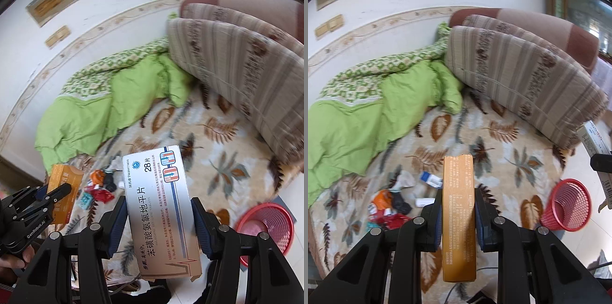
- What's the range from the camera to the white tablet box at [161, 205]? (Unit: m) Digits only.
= 0.102
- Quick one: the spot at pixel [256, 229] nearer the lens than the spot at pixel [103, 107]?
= yes
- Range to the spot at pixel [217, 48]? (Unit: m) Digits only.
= 0.360
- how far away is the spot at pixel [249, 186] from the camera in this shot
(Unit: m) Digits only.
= 0.370
